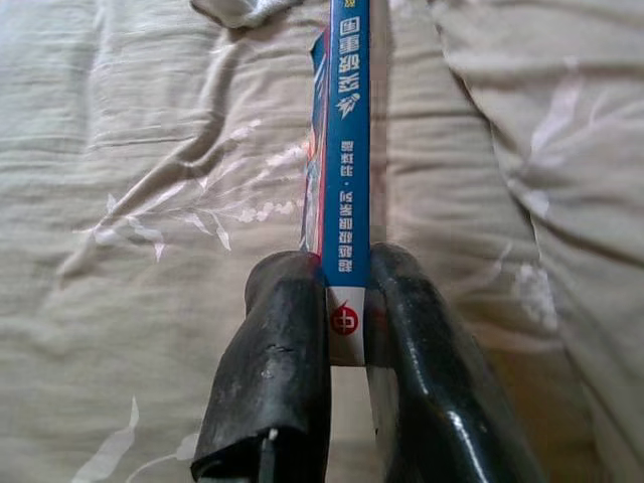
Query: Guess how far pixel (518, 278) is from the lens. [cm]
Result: The distance from the camera to pixel (518, 278) is 29.1 centimeters.
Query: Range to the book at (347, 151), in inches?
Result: The distance between the lens and the book at (347, 151) is 3.8 inches.
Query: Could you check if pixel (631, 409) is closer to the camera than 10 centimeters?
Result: No
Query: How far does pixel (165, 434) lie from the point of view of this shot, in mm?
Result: Seen from the camera, pixel (165, 434) lies at a depth of 282 millimeters.
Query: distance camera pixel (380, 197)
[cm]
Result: The depth of pixel (380, 197) is 34.6 centimeters.
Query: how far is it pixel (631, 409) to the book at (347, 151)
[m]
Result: Pixel (631, 409) and the book at (347, 151) are 0.233 meters apart.
